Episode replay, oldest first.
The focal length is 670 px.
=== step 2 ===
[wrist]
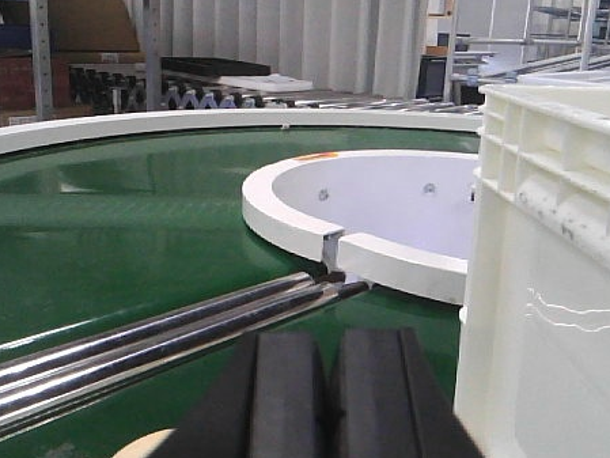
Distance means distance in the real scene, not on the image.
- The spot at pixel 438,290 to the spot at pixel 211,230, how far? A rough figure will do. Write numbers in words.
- three hundred thirty-two millimetres
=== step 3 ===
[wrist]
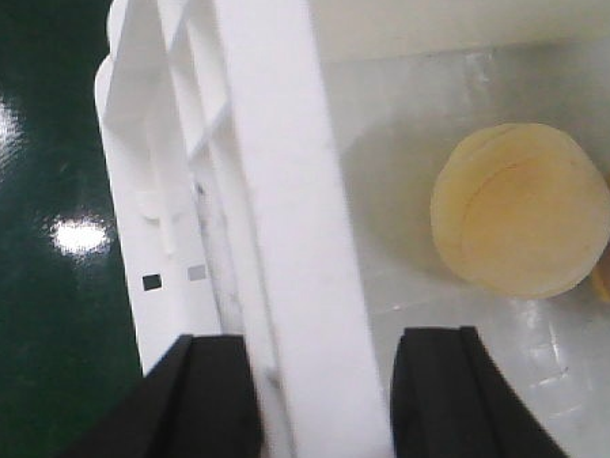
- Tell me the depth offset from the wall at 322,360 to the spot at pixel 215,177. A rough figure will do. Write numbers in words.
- thirty-eight millimetres
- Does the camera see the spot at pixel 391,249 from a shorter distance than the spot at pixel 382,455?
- nope
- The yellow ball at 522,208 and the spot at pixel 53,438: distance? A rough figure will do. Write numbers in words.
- two hundred fifty-five millimetres
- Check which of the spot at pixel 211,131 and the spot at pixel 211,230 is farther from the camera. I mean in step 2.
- the spot at pixel 211,131
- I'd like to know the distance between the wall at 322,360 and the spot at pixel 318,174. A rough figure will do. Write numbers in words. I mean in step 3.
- twenty-five millimetres
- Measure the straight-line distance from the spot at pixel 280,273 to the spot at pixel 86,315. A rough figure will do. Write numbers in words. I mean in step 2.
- two hundred one millimetres
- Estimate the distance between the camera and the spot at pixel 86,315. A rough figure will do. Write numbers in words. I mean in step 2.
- five hundred ninety-six millimetres
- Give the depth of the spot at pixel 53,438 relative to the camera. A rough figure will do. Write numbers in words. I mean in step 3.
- three hundred forty-nine millimetres
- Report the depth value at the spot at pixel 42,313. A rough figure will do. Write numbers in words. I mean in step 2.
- five hundred ninety-seven millimetres
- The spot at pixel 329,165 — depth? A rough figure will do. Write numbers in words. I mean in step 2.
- one thousand eighty-four millimetres
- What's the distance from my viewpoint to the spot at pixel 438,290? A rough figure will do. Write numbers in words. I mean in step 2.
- six hundred eighteen millimetres
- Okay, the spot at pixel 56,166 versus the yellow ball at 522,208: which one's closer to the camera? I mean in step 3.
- the yellow ball at 522,208
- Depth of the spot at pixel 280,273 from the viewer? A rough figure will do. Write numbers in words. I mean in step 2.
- seven hundred eight millimetres
